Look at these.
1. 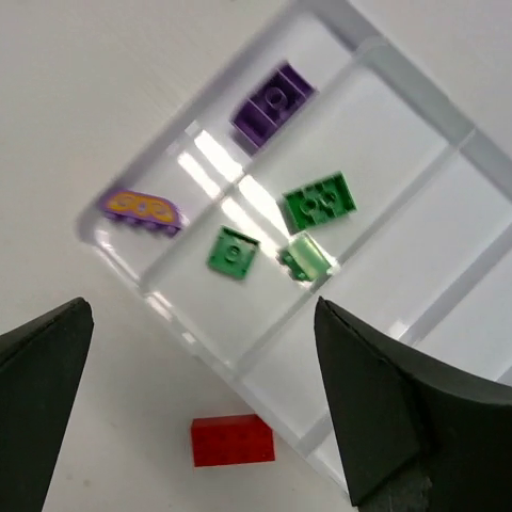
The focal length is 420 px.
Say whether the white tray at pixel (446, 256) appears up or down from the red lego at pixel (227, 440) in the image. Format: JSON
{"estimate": "up"}
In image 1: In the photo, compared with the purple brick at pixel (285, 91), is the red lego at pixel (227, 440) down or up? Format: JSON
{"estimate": "down"}
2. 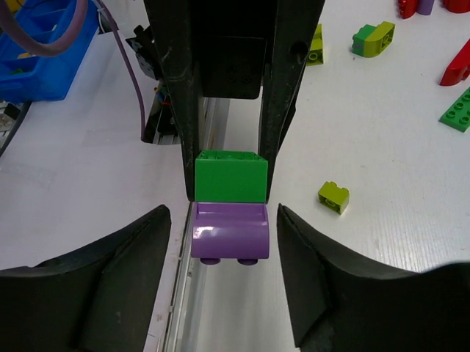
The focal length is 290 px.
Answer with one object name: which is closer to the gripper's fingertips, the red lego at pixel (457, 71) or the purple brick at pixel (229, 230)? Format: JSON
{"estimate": "purple brick"}
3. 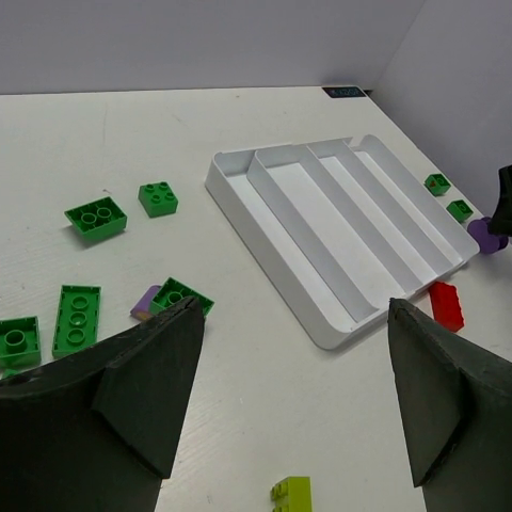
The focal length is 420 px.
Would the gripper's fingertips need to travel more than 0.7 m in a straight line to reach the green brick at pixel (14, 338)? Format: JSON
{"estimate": false}
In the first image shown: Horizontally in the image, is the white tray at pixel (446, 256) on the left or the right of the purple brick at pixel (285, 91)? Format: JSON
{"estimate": "right"}
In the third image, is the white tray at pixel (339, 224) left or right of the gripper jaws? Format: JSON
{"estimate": "right"}
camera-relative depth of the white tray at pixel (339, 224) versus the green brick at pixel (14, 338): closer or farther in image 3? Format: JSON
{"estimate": "farther"}
